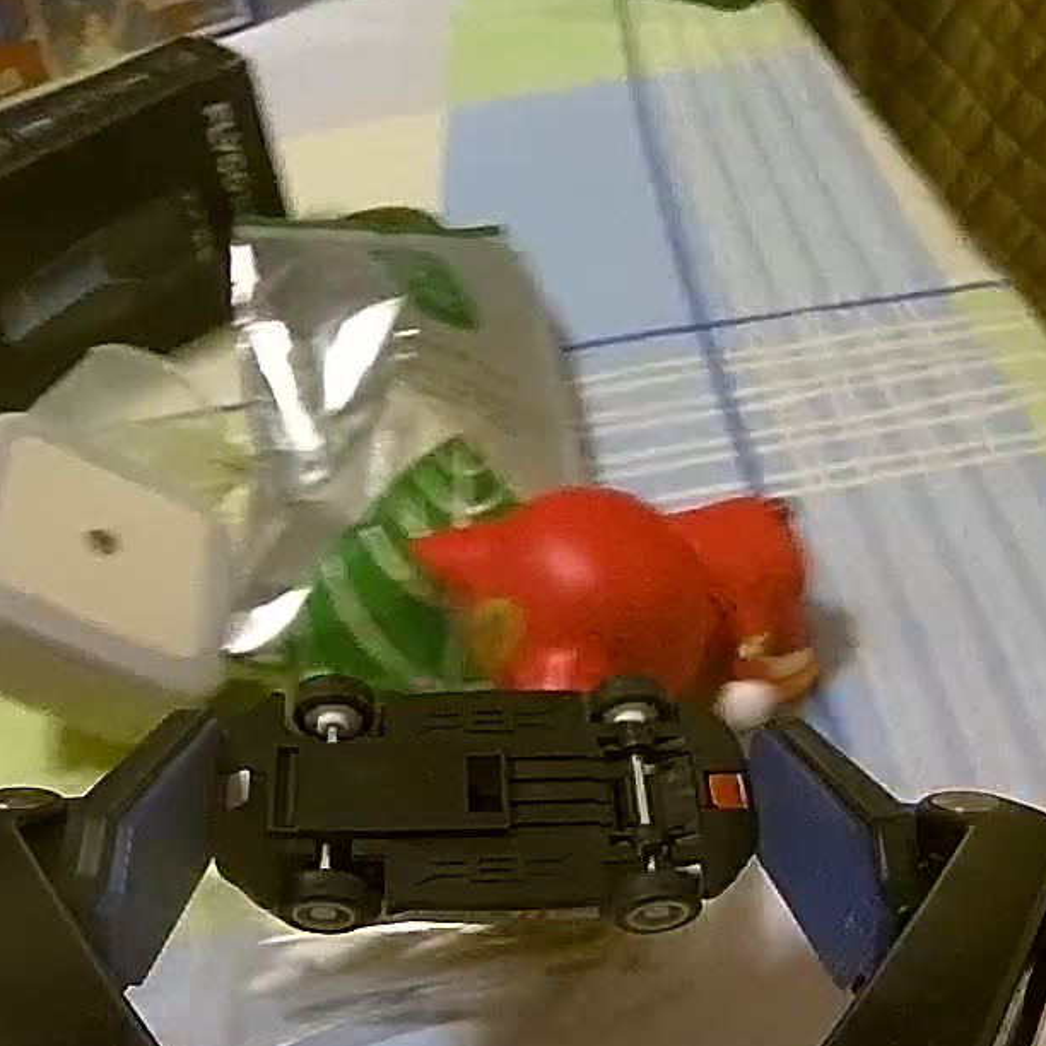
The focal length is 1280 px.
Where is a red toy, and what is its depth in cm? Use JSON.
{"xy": [571, 592], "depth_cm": 21.9}
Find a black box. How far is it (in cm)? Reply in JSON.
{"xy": [77, 221], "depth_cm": 35.2}
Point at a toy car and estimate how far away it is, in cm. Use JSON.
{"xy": [475, 800], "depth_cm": 13.0}
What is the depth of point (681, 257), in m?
0.388
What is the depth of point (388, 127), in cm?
49.6
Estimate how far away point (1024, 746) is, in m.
0.230
